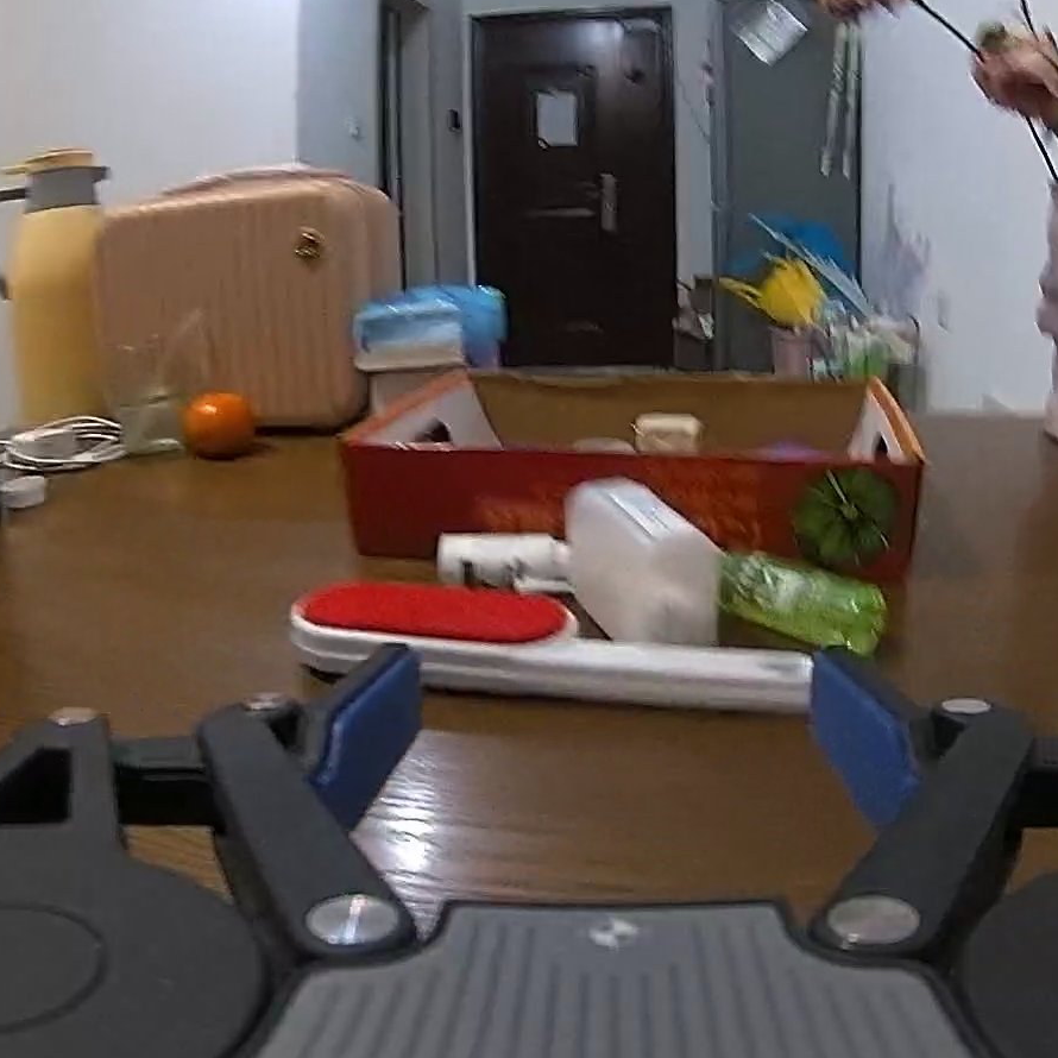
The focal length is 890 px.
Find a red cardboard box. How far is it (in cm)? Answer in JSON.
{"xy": [457, 492], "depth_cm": 48.7}
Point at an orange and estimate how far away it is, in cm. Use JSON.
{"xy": [219, 423], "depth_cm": 71.3}
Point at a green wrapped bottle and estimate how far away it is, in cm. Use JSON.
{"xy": [804, 604], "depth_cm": 38.9}
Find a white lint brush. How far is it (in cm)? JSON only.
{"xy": [495, 636], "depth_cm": 35.5}
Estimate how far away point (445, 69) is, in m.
4.379
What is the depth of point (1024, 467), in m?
0.658
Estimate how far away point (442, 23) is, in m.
4.259
